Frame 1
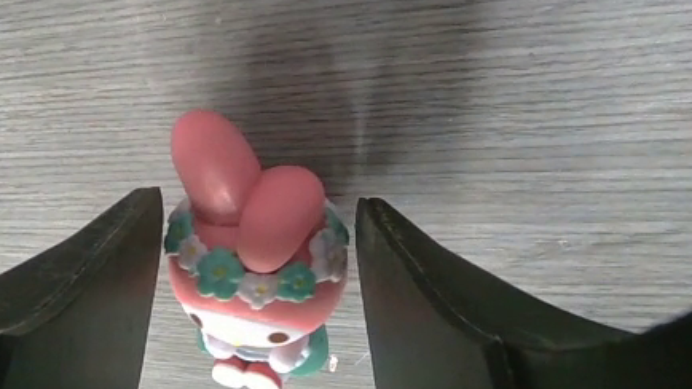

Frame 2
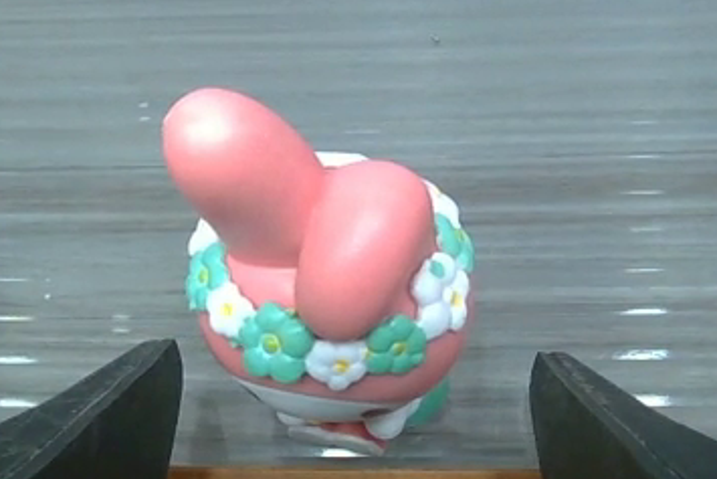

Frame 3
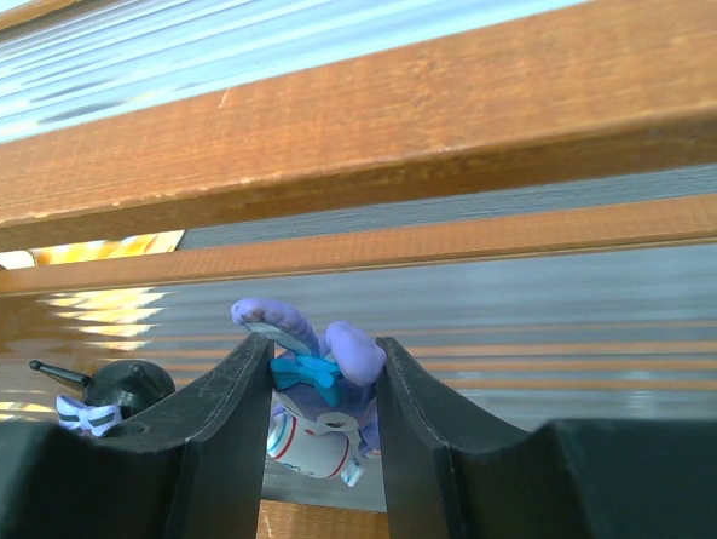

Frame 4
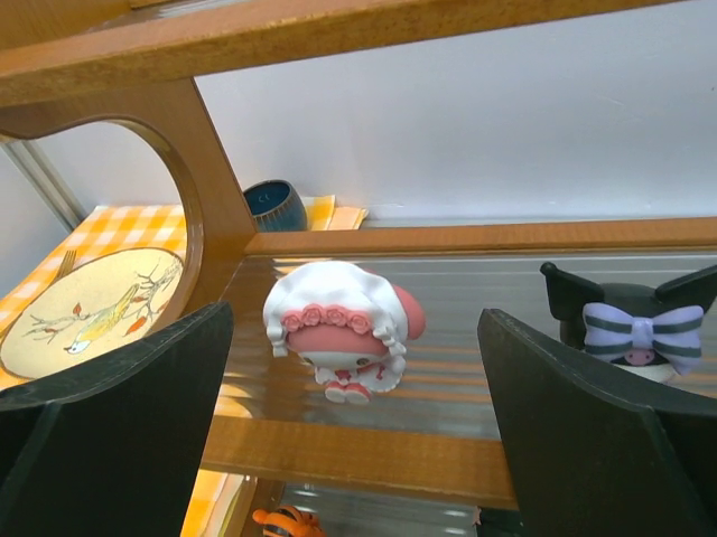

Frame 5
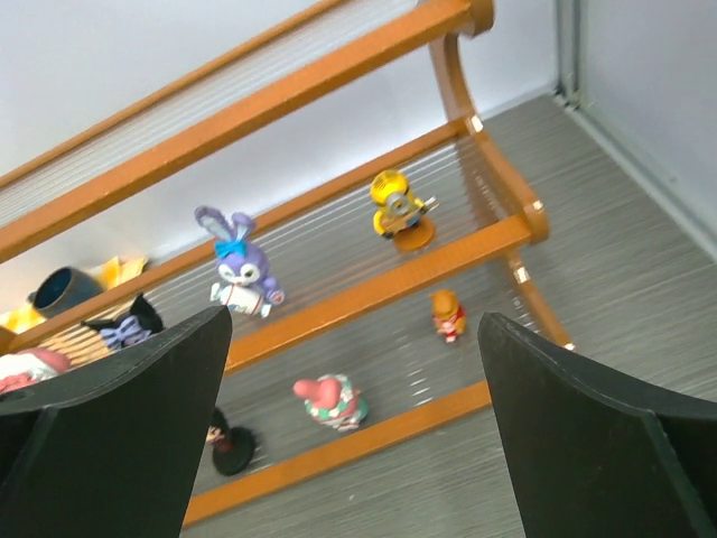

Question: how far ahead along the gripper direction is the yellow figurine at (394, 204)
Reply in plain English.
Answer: It's 0.133 meters.

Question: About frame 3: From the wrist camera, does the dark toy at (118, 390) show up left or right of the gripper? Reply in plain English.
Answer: Should be left.

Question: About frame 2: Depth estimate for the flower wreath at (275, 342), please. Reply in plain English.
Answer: The depth is 0.110 meters.

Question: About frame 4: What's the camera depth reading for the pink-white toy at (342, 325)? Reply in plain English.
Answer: Maybe 0.143 meters.

